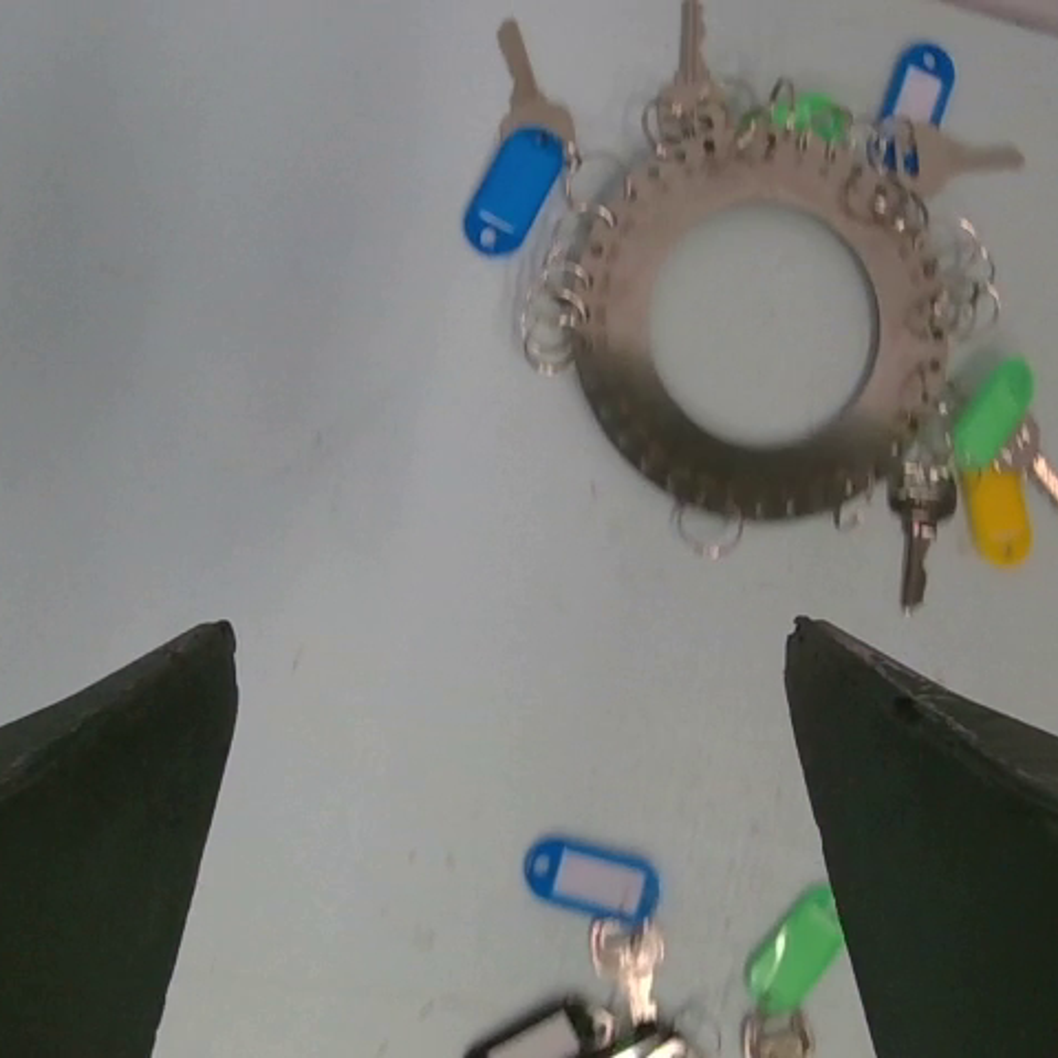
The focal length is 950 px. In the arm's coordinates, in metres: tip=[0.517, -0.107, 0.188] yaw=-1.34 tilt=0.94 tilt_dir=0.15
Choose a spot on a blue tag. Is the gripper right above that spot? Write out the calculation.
Blue tag: pixel (530, 159)
Spot straight below the gripper: (459, 619)
Gap right in the picture ≈ 0.024 m
Gap up in the picture ≈ 0.159 m
Picture right, in the arm's axes = (cos(yaw), sin(yaw)) = (cos(-1.34), sin(-1.34)) = (0.229, -0.973)
Picture up, in the arm's axes = (-sin(yaw), cos(yaw)) = (0.973, 0.229)
Move = gap right * picture right + gap up * picture up = 0.024 * (0.229, -0.973) + 0.159 * (0.973, 0.229) = (0.160, 0.013) m
Goal = tip + move = (0.517, -0.107) + (0.160, 0.013) = (0.677, -0.094) m
Distance to move = sqrt(0.160^2 + 0.013^2) = 0.161 m
Lined up (within 0.02 m)? 0.161 >= 0.02, so no
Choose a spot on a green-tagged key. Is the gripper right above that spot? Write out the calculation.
Green-tagged key: pixel (796, 953)
Spot straight below the gripper: (459, 619)
Gap right in the picture ≈ 0.118 m
Gap up in the picture ≈ -0.117 m
Picture right, in the arm's axes = (cos(yaw), sin(yaw)) = (cos(-1.34), sin(-1.34)) = (0.229, -0.973)
Picture up, in the arm's axes = (-sin(yaw), cos(yaw)) = (0.973, 0.229)
Move = gap right * picture right + gap up * picture up = 0.118 * (0.229, -0.973) + (-0.117) * (0.973, 0.229) = (-0.087, -0.142) m
Goal = tip + move = (0.517, -0.107) + (-0.087, -0.142) = (0.430, -0.249) m
Distance to move = sqrt((-0.087)^2 + (-0.142)^2) = 0.167 m
Lined up (within 0.02 m)? 0.167 >= 0.02, so no
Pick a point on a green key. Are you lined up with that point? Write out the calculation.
Green key: pixel (997, 408)
Spot straight below the gripper: (459, 619)
Gap right in the picture ≈ 0.192 m
Gap up in the picture ≈ 0.074 m
Picture right, in the arm's axes = (cos(yaw), sin(yaw)) = (cos(-1.34), sin(-1.34)) = (0.229, -0.973)
Picture up, in the arm's axes = (-sin(yaw), cos(yaw)) = (0.973, 0.229)
Move = gap right * picture right + gap up * picture up = 0.192 * (0.229, -0.973) + 0.074 * (0.973, 0.229) = (0.116, -0.170) m
Goal = tip + move = (0.517, -0.107) + (0.116, -0.170) = (0.633, -0.277) m
Distance to move = sqrt(0.116^2 + (-0.170)^2) = 0.206 m
Lined up (within 0.02 m)? 0.206 >= 0.02, so no
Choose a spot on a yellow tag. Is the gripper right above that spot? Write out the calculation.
Yellow tag: pixel (997, 494)
Spot straight below the gripper: (459, 619)
Gap right in the picture ≈ 0.195 m
Gap up in the picture ≈ 0.044 m
Picture right, in the arm's axes = (cos(yaw), sin(yaw)) = (cos(-1.34), sin(-1.34)) = (0.229, -0.973)
Picture up, in the arm's axes = (-sin(yaw), cos(yaw)) = (0.973, 0.229)
Move = gap right * picture right + gap up * picture up = 0.195 * (0.229, -0.973) + 0.044 * (0.973, 0.229) = (0.087, -0.180) m
Goal = tip + move = (0.517, -0.107) + (0.087, -0.180) = (0.604, -0.287) m
Distance to move = sqrt(0.087^2 + (-0.180)^2) = 0.200 m
Lined up (within 0.02 m)? 0.200 >= 0.02, so no
